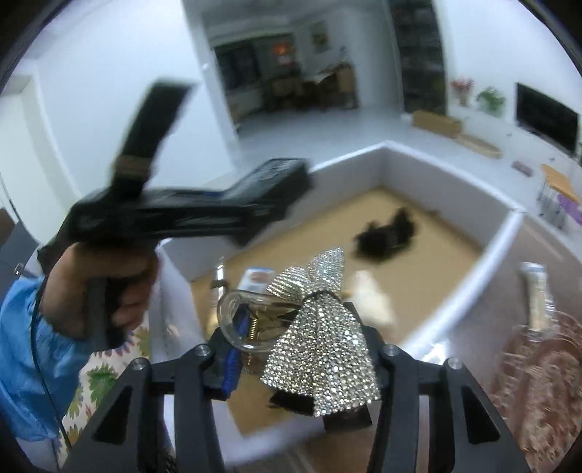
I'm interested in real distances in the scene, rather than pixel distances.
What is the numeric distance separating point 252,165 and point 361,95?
2.287m

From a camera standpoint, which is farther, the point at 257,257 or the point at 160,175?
the point at 160,175

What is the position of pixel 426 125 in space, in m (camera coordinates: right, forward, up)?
(1.635, 2.076, 1.518)

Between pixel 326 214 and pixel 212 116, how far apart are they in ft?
6.620

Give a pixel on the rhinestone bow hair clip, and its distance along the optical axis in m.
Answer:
[319,349], 0.079 m

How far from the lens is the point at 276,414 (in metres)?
0.185

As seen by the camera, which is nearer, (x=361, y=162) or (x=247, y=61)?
(x=361, y=162)

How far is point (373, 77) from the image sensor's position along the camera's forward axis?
8.306 ft

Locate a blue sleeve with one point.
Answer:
(25, 349)

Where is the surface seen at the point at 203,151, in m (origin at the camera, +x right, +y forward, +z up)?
(-0.886, 1.940, 0.962)

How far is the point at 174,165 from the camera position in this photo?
1.852 m

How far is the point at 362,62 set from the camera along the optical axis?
92.46 inches

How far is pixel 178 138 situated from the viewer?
1.732 meters

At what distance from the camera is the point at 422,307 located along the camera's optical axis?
243 millimetres

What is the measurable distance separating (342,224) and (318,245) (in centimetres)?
6.4

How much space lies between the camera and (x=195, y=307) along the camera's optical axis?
303 mm

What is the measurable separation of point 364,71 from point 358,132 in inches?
56.22

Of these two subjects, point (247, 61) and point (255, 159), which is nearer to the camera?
point (255, 159)

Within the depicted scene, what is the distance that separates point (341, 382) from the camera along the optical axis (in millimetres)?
67
